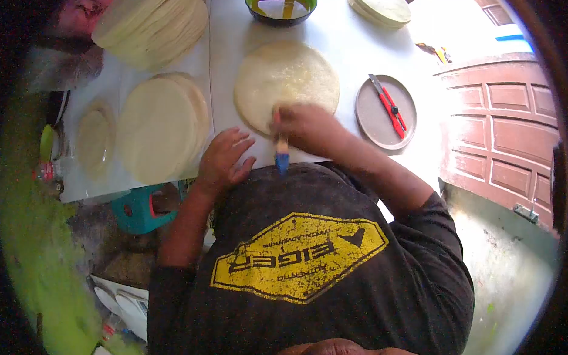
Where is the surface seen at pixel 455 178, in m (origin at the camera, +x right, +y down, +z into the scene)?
(1.262, -0.021, 0.934)

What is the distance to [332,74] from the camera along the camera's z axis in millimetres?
370

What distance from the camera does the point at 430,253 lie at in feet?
0.603

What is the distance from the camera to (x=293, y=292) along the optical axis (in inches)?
7.19

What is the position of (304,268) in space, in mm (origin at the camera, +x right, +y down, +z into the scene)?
(25, 111, 209)

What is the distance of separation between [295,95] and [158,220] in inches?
15.97

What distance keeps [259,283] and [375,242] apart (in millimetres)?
154

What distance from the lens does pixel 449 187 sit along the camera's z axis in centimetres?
113.6

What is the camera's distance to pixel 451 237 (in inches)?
7.28

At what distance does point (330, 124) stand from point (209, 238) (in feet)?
0.962

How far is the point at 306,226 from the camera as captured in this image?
0.819 feet

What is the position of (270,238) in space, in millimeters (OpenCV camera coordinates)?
(-18, 83, 243)

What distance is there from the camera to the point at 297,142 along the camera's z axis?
12.20 inches

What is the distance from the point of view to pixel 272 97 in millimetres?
364

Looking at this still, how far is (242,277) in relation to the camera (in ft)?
0.632

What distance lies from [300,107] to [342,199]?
0.164 m
